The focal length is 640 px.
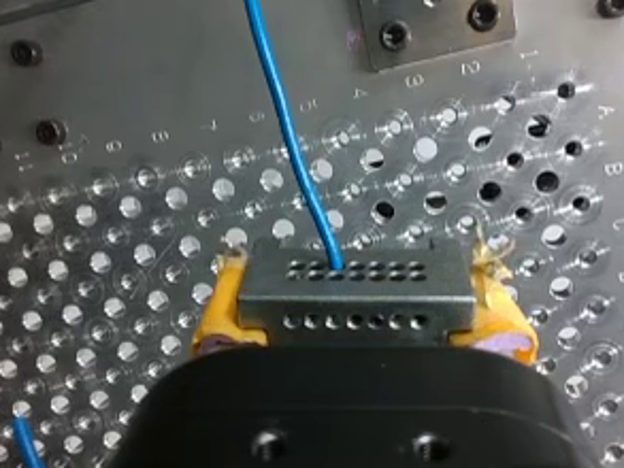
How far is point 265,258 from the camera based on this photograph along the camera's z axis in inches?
5.06

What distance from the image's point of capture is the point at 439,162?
232 mm

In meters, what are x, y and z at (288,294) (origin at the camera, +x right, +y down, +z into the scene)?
(-0.004, 0.011, 0.117)

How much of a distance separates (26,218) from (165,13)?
0.342 feet

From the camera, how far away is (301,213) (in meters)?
0.249

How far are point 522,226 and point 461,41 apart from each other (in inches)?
2.76

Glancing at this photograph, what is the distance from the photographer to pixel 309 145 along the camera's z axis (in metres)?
0.242

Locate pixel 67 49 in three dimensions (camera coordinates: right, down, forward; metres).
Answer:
(-0.094, -0.071, 0.254)

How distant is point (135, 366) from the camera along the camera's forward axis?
28.1 centimetres

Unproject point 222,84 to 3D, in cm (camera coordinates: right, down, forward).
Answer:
(-3.3, -5.6, 24.4)

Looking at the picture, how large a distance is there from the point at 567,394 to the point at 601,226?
0.221 feet

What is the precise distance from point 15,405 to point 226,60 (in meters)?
0.186

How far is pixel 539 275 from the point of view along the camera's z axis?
234 mm

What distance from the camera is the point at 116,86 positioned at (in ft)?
0.830

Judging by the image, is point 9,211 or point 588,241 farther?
point 9,211

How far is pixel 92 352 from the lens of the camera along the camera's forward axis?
0.286m

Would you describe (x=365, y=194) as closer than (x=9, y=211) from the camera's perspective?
Yes

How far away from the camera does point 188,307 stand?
0.882 ft

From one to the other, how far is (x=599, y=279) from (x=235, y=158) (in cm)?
14.5

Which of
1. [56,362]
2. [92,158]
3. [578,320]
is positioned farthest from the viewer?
[56,362]

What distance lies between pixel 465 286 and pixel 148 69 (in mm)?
176

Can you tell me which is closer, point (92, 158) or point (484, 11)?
point (484, 11)

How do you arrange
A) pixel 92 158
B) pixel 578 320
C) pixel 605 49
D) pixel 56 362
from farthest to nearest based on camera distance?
1. pixel 56 362
2. pixel 92 158
3. pixel 578 320
4. pixel 605 49
